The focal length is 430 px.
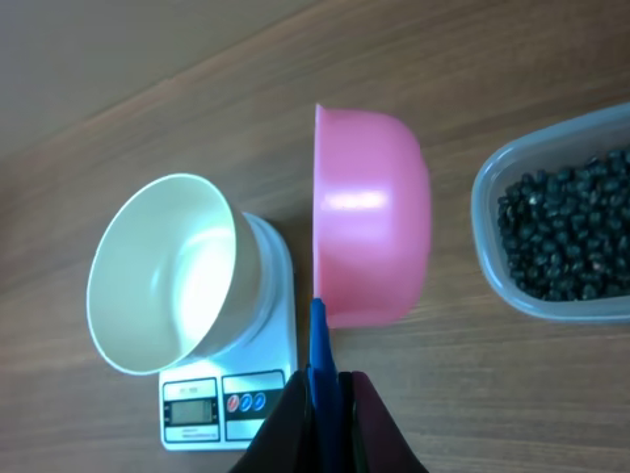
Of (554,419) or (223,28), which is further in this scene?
(223,28)

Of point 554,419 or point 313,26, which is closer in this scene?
point 554,419

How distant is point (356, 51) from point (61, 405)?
537 millimetres

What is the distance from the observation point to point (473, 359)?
12.23 inches

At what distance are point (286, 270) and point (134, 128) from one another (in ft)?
1.231

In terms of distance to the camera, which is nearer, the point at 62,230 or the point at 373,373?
the point at 373,373

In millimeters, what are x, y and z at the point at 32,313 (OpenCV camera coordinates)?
(-396, 108, 608)

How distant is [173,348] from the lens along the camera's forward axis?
1.280 ft

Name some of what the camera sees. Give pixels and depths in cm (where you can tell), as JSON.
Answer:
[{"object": "pink scoop", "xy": [369, 217], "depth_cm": 10.9}, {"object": "bowl", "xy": [167, 277], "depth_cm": 42.6}, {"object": "clear plastic container", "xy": [494, 264]}]

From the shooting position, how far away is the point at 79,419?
49.9cm

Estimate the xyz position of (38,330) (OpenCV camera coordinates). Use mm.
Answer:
(-375, 128, 589)

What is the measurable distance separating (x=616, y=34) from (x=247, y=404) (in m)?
0.429

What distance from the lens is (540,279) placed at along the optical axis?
0.262 m

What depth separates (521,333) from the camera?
299 mm

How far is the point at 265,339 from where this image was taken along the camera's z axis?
0.375m

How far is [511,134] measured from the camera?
1.129ft

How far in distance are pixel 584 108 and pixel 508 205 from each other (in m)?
0.116

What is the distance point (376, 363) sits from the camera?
13.62 inches
